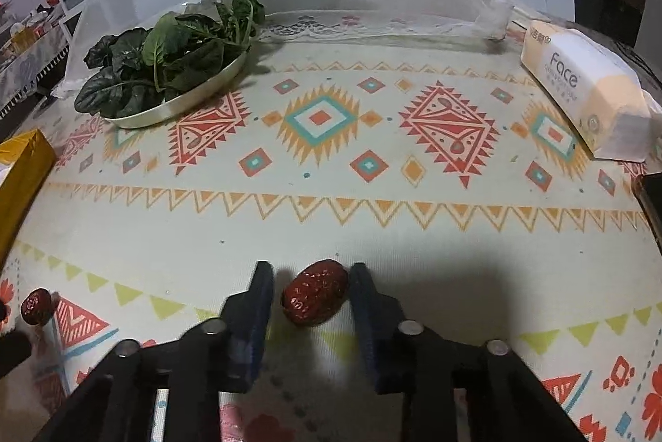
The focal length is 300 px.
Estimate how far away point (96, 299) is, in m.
0.139
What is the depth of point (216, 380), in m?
0.062
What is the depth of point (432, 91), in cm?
21.2
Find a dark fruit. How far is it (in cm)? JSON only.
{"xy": [313, 297], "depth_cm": 11.2}
